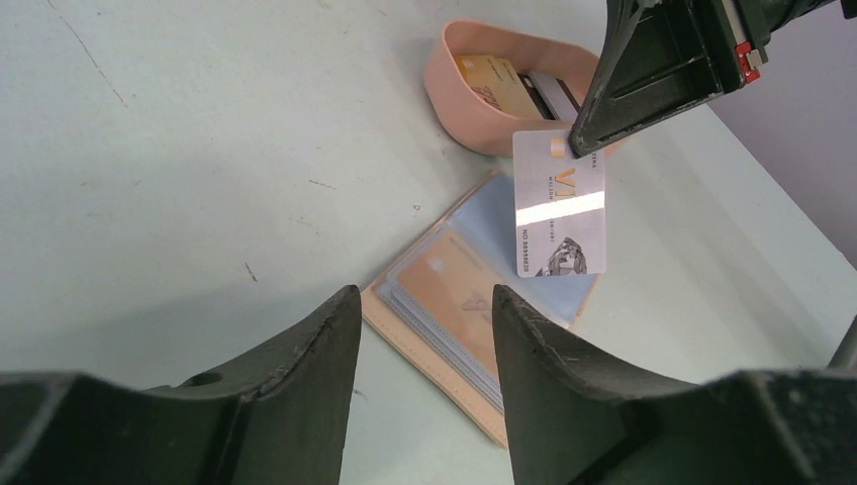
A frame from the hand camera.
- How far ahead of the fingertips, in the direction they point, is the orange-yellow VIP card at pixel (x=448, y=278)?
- Looks like 5.7 centimetres.
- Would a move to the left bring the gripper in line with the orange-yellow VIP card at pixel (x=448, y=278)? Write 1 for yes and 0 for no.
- 0
